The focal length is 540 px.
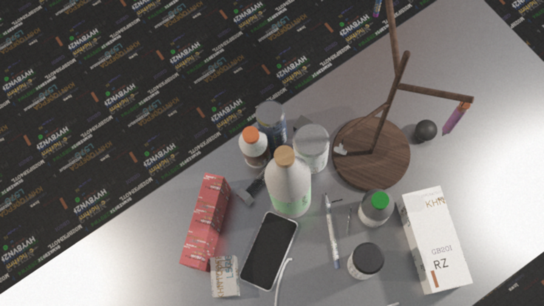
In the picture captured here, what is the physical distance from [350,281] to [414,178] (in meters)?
0.236

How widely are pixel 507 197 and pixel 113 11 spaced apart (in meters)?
1.817

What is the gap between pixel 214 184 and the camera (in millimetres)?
979

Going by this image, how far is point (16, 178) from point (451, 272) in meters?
1.752

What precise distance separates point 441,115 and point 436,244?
281mm

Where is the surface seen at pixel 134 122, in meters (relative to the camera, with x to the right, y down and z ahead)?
(-0.544, -0.119, 2.131)

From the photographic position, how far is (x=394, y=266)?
3.311ft

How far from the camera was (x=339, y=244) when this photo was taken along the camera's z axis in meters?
1.028

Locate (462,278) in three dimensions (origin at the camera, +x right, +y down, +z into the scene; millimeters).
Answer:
(328, 216, 931)

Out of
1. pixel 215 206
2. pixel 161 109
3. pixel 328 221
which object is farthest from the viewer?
pixel 161 109

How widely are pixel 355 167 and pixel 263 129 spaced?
20.3 centimetres

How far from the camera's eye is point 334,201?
1.050 meters

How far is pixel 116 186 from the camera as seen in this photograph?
6.758 feet

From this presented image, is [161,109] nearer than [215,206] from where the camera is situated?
No

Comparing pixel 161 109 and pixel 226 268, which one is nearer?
pixel 226 268

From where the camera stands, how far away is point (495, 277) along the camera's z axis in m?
0.991

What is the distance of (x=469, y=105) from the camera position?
2.402ft

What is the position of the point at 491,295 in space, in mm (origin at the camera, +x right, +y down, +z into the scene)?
(754, 489, 1853)

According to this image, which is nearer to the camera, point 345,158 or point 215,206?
point 215,206

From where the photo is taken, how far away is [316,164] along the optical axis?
100.9 cm

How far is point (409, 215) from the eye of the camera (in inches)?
38.12

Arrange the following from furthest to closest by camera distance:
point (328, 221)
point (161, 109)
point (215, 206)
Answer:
point (161, 109), point (328, 221), point (215, 206)

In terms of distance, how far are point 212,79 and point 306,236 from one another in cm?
125.4
